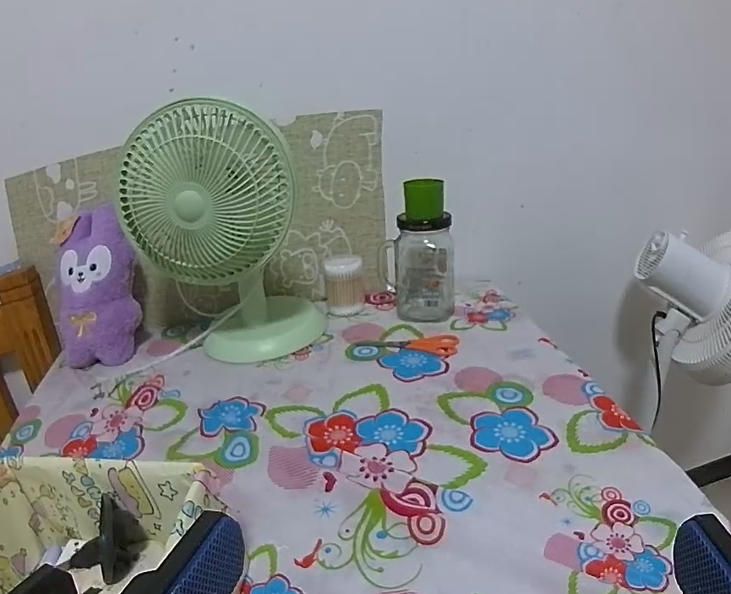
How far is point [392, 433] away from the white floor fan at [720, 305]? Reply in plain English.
Somewhere around 59.6 cm.
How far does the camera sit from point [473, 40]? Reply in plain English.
That's 69.9 cm.
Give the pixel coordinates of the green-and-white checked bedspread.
I can't see the green-and-white checked bedspread here.
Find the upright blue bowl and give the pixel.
I can't find the upright blue bowl in this picture.
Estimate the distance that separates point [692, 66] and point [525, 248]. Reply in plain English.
Estimated: 47.4 cm.
